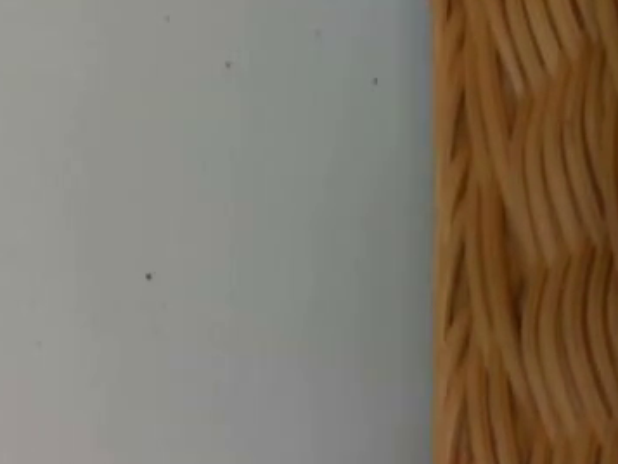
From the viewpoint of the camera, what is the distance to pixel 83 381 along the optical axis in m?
0.205

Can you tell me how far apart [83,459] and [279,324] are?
5.7 cm

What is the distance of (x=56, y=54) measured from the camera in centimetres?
21.4

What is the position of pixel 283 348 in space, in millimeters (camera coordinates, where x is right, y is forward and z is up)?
(-6, 239, -26)

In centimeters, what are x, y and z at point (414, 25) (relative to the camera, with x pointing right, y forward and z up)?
(2.8, 28.7, 5.5)

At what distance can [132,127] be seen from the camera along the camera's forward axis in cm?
22.3

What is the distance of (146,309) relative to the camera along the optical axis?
0.713 ft

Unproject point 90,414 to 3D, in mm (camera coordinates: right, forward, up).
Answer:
(-43, 205, -36)

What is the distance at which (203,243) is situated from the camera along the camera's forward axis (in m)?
0.230

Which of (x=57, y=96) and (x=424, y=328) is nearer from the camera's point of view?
(x=57, y=96)

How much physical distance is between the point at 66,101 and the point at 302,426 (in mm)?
88

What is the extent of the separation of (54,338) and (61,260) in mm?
15

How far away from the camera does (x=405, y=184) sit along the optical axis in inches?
10.82

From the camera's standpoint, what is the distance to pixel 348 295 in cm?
25.5

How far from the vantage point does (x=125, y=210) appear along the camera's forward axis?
21.8 cm

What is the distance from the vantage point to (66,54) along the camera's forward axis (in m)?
0.216

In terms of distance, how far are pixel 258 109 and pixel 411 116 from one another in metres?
0.051

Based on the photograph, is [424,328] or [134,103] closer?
[134,103]

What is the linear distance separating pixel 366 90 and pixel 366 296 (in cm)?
5.3
